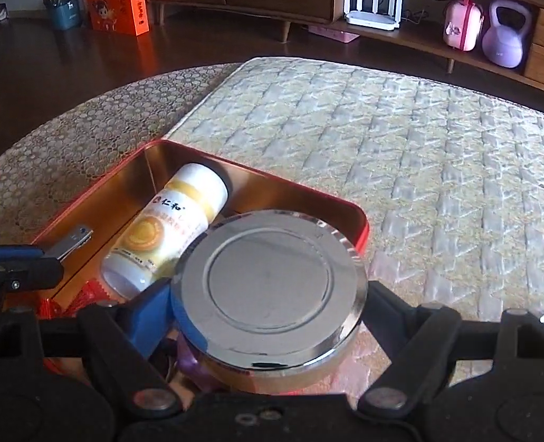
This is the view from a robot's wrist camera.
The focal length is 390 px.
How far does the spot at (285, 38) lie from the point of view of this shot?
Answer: 172.5 cm
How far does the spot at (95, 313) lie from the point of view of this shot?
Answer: 8.5 cm
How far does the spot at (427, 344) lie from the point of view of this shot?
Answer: 7.5 cm
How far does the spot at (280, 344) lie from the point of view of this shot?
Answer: 10.1 cm
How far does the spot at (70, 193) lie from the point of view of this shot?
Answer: 35.6 cm
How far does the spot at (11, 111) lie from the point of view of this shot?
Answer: 150.8 cm
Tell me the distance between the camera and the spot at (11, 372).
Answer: 5.6 cm
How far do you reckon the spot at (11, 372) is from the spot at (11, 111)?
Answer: 194.5 cm
